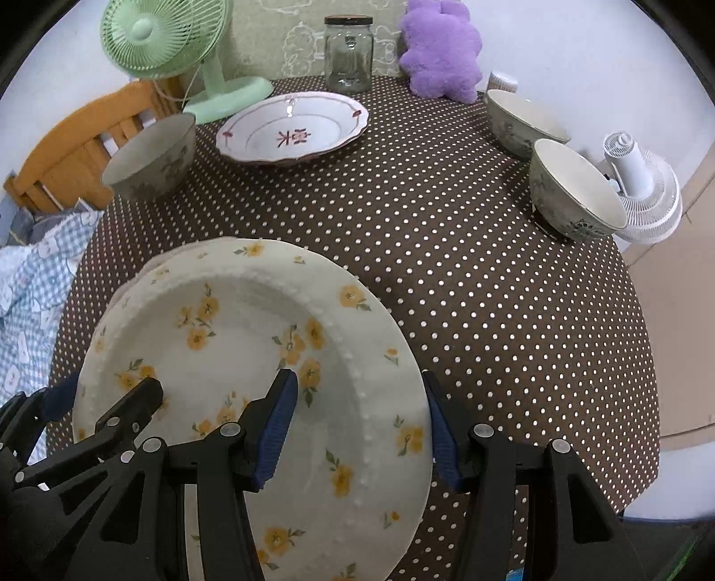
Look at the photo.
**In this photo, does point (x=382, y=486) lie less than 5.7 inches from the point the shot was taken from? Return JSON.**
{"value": true}

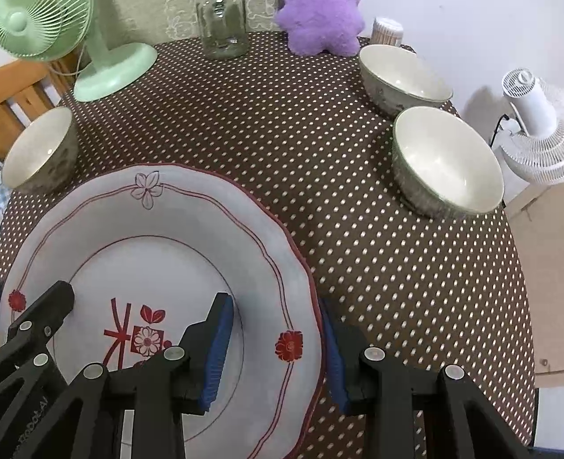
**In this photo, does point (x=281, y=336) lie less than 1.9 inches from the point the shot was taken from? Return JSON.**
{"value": false}

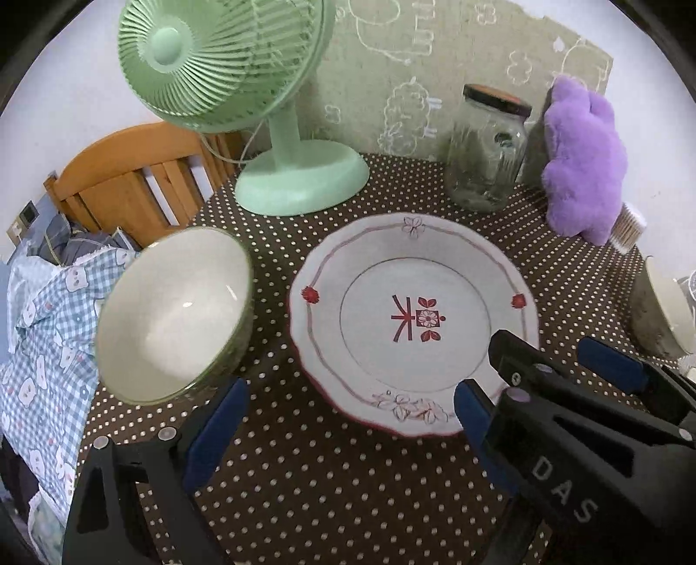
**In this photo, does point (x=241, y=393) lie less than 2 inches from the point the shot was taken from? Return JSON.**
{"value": false}

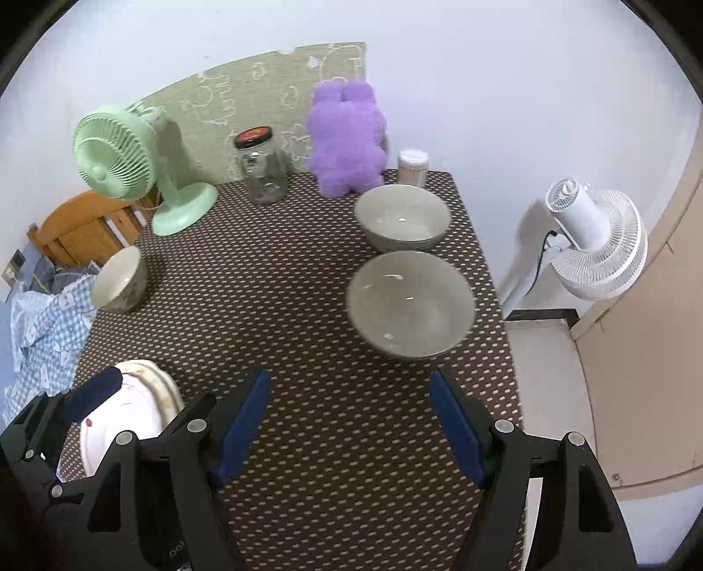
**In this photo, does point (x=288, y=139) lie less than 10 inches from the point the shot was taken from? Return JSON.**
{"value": false}

